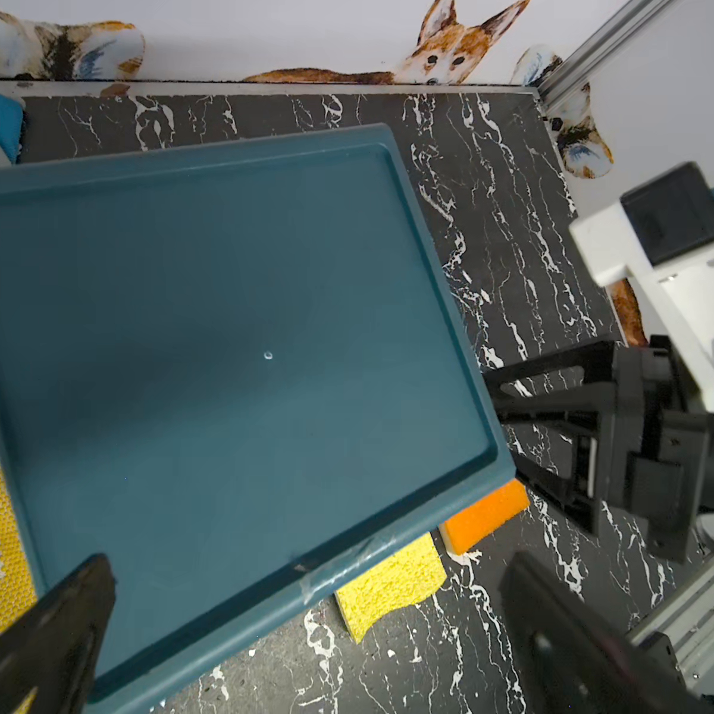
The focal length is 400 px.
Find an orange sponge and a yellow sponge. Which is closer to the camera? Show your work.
Orange sponge: pixel (473, 524), depth ≈ 42.2 cm
Yellow sponge: pixel (410, 576), depth ≈ 38.3 cm
Depths: 38.3 < 42.2
Closer: yellow sponge
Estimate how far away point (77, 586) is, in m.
0.080
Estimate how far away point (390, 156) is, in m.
0.206
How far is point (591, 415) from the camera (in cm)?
17.7
